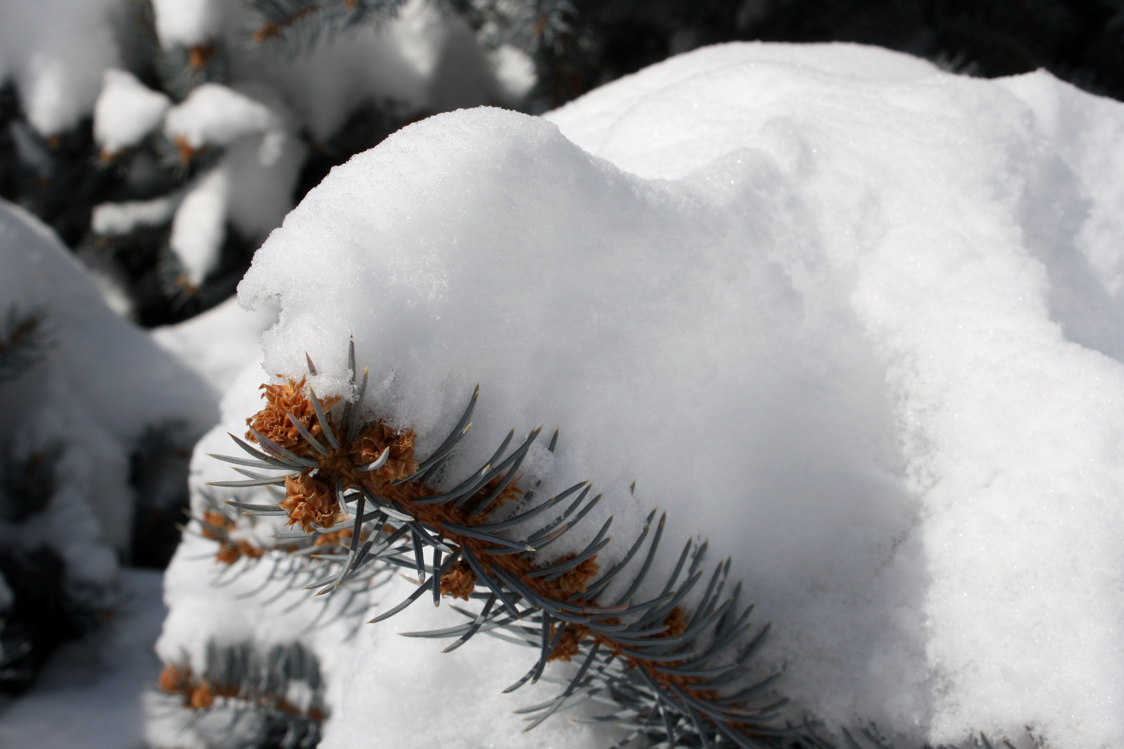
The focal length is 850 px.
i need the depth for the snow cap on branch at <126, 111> The depth is 44.3 centimetres.
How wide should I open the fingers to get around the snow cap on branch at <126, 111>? About 4.0 centimetres.
